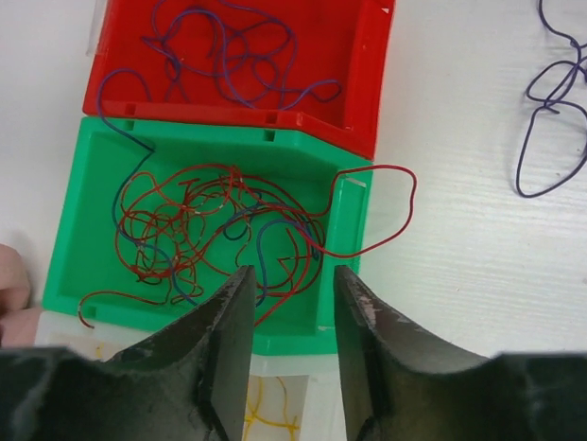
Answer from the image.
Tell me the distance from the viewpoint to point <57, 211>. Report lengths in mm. about 341mm
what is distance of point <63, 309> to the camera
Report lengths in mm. about 237mm
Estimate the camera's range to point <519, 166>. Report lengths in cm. about 26.5cm
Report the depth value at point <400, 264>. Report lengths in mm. about 277mm
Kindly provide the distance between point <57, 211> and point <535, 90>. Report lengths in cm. about 37.7cm
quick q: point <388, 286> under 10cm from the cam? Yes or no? no
